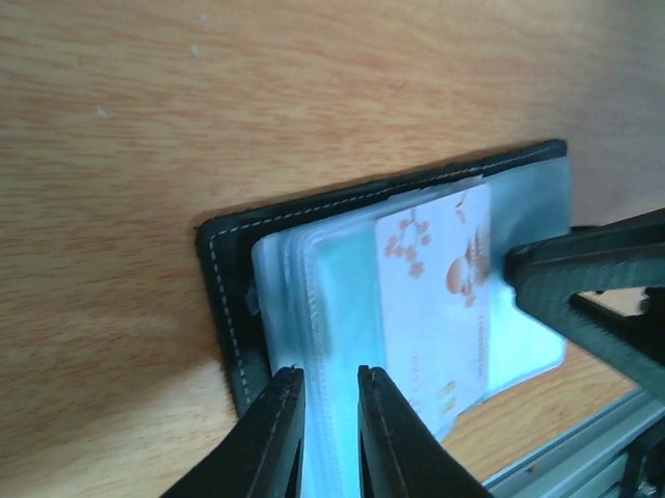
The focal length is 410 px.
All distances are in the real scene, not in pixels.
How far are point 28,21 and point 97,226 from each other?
0.038 meters

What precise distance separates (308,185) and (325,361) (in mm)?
47

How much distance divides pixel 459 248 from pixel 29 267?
116mm

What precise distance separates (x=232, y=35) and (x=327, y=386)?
0.295 feet

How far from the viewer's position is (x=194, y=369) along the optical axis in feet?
0.338

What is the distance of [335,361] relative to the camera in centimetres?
10.9

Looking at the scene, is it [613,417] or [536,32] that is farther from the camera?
[613,417]

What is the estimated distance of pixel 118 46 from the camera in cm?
8.0

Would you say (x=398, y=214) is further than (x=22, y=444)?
Yes

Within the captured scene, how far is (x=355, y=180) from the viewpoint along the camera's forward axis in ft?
0.387

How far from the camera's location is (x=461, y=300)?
0.141 metres

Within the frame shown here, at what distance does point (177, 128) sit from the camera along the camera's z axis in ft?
0.291

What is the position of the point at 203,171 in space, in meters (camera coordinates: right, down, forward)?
(-0.029, -0.017, 0.094)

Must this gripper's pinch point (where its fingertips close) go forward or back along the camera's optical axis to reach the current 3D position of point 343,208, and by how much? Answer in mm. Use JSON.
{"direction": "forward", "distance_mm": 18}

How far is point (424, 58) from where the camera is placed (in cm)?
12.2

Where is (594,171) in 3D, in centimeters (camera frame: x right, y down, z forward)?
(12.8, -3.6, 19.4)

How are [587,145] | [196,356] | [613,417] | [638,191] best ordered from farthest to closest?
[613,417] > [638,191] > [587,145] > [196,356]

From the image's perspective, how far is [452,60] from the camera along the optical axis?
129mm

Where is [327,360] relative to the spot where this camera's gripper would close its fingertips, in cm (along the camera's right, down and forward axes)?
(-0.1, -0.4, 1.2)

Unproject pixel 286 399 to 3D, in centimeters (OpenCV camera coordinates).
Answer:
(-0.8, 2.9, 7.7)

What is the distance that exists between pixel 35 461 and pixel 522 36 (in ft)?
0.621

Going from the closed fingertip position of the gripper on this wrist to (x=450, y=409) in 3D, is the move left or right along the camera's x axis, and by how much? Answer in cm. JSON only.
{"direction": "right", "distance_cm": 4.4}

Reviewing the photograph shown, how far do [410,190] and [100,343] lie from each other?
9.4 cm

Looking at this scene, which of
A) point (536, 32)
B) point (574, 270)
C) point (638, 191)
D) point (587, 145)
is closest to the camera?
point (574, 270)

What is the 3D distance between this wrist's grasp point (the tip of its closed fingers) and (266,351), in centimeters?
2.1

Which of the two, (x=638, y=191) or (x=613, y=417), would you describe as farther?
(x=613, y=417)

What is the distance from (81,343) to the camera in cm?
8.7
